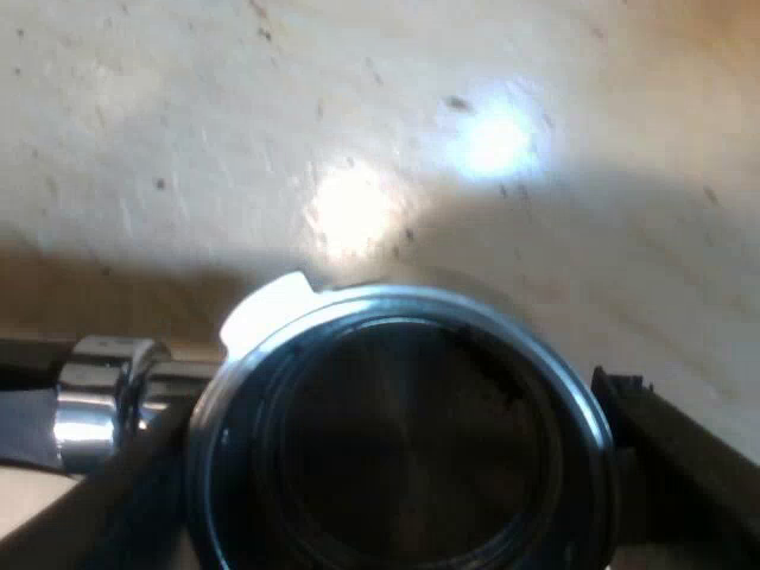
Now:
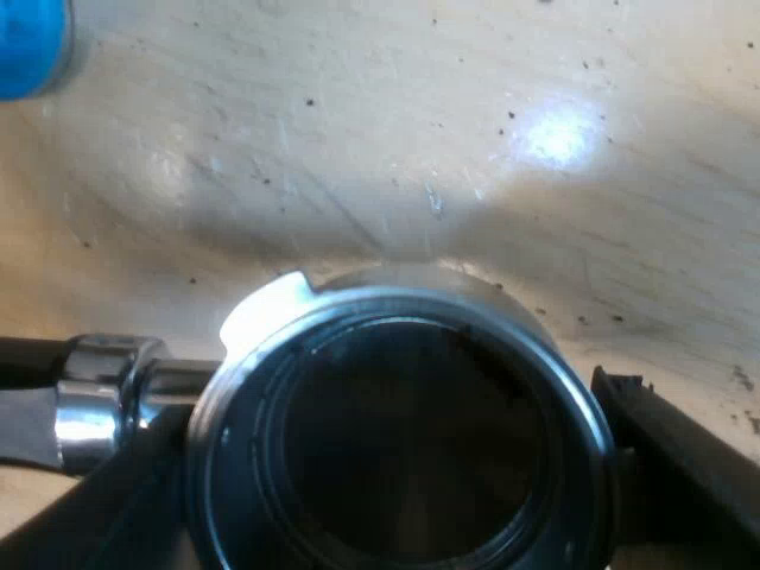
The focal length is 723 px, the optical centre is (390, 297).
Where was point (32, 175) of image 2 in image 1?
out of view
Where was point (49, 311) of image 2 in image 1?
out of view
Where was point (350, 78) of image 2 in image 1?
[211, 159]
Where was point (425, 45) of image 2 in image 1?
[306, 132]
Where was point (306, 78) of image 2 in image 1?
[155, 151]
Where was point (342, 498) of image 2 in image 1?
moved
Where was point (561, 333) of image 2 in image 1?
hidden
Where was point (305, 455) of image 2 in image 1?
moved
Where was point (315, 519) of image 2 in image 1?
moved
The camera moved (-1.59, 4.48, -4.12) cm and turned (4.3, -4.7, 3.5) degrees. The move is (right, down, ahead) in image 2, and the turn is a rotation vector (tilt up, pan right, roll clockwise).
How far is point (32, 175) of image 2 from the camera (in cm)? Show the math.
Match in image 1: out of view, so can't triangulate
Estimated depth ≈ 24.7 cm
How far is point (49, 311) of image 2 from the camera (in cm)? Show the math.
Match in image 1: out of view, so can't triangulate
Estimated depth ≈ 25.9 cm
